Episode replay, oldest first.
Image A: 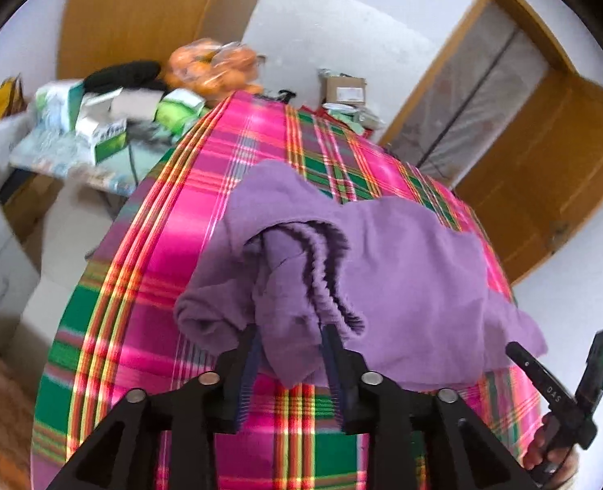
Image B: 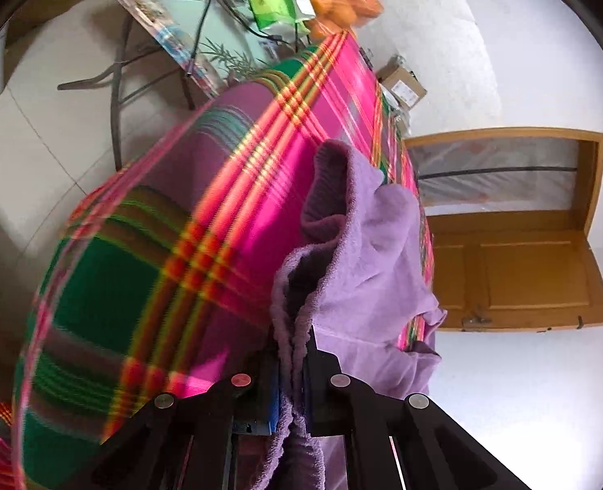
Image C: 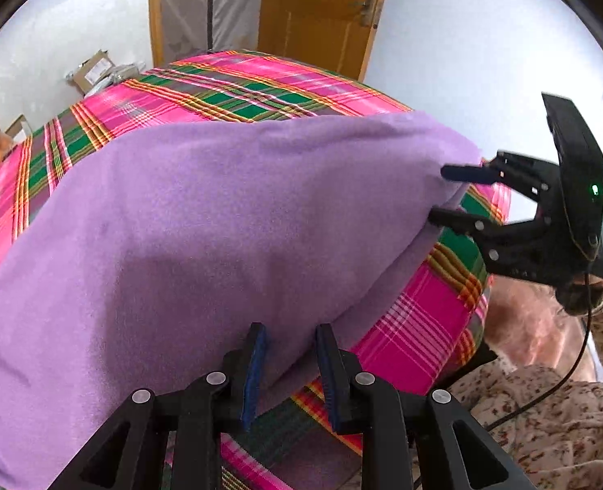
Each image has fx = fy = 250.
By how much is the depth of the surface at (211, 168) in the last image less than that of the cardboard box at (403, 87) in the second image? 77.0 cm
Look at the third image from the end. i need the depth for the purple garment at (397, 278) 23.8 cm
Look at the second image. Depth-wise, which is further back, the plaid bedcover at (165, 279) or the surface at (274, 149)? The surface at (274, 149)
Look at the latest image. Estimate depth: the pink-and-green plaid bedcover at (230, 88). 32.4 cm
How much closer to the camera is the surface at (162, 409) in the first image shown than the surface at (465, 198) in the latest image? 17.4 cm
